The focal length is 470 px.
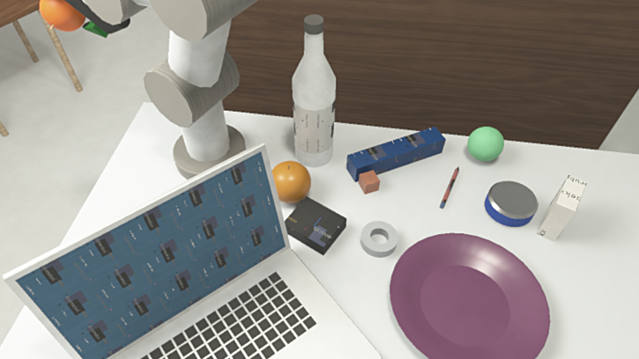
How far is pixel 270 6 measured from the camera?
3.819ft

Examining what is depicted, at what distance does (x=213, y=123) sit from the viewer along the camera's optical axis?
0.838 meters

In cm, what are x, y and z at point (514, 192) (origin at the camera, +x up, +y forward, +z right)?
(-2.3, 85.6, 34.6)

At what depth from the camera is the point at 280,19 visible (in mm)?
1188

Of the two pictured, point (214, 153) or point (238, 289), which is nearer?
point (238, 289)

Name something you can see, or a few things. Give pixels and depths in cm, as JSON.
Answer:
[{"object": "plate", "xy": [470, 305], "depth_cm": 74.8}, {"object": "box", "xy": [315, 225], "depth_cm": 81.3}, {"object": "can", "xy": [510, 203], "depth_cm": 83.9}, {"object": "ball", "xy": [486, 143], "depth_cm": 90.3}]

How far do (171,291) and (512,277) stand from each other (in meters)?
0.534

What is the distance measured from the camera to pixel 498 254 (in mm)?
791

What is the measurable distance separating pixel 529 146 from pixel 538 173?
0.241 feet

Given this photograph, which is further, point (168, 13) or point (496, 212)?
point (496, 212)

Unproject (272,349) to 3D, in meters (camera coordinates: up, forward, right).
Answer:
(-0.250, 0.690, -0.069)

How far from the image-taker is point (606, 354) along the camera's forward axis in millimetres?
707

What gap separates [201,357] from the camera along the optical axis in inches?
26.79

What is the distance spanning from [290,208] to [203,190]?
25.9 centimetres

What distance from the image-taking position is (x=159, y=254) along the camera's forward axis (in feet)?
2.109

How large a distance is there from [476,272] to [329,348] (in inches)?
10.91

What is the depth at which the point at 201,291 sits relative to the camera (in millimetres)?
723
